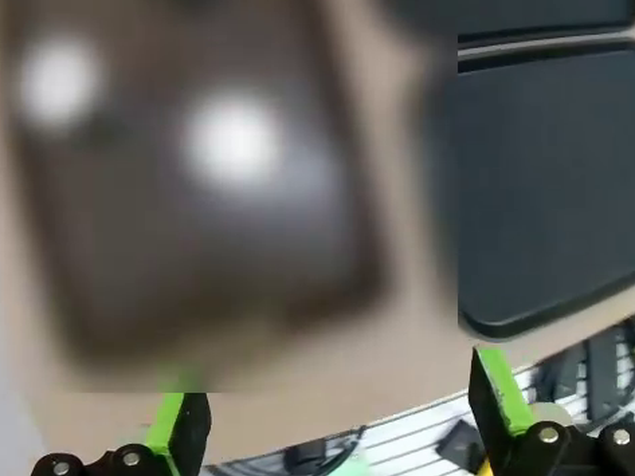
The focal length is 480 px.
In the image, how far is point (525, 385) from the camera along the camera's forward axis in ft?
2.070

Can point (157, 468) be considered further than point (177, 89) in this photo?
No

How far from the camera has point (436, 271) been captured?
0.427m

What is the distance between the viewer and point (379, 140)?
40.6 cm

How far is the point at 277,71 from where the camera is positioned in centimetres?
38.3

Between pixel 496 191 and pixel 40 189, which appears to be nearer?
pixel 40 189

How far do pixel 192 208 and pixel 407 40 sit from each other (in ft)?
0.772

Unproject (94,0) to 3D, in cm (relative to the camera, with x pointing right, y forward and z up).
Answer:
(-19.2, 35.0, 20.1)

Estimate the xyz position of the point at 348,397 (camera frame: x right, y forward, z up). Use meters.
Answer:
(0.028, 0.432, -0.148)

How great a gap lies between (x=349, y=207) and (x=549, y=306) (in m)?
0.235

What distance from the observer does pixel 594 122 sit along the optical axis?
438 mm

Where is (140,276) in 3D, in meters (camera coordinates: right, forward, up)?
(-0.148, 0.386, -0.032)

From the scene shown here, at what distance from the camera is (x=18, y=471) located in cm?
39.5

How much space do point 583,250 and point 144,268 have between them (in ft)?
1.394

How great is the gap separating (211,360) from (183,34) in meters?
0.276

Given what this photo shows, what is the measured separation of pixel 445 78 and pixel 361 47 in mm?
80

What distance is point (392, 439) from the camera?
1.985 ft

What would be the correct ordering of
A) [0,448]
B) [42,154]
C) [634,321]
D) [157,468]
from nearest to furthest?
[157,468] < [42,154] < [0,448] < [634,321]

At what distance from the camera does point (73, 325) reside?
1.253 feet

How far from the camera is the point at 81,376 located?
0.390 metres

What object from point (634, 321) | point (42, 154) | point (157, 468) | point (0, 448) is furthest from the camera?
point (634, 321)

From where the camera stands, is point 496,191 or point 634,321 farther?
point 634,321

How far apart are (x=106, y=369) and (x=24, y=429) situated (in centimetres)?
12.4
